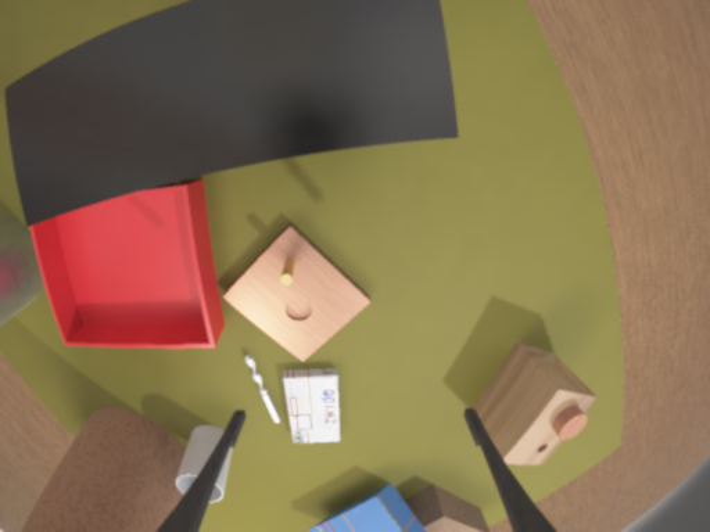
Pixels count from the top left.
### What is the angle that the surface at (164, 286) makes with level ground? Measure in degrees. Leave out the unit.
0

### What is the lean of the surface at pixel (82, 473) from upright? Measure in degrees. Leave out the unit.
1

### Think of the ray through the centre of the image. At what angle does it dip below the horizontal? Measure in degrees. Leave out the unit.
69

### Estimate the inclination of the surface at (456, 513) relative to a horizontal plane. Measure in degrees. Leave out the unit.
89

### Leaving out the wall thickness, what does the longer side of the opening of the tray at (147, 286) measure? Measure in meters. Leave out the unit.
0.11

